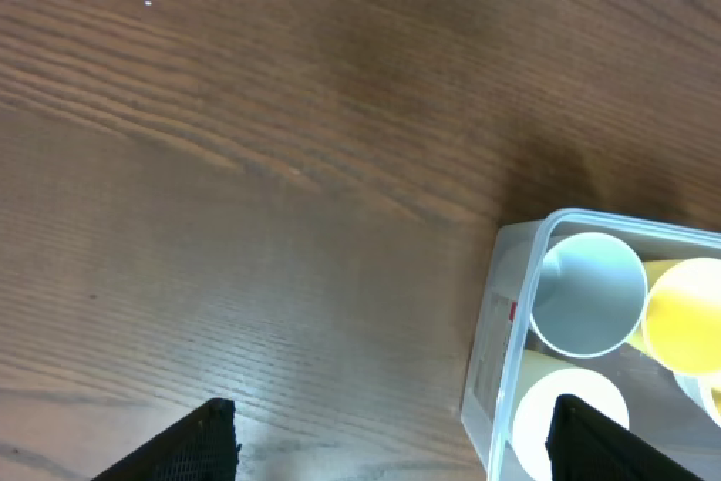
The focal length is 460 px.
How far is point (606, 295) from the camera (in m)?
0.308
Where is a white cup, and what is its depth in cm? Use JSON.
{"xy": [593, 285], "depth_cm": 32.2}
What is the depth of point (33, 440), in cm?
32.6
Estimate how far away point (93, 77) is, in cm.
31.2
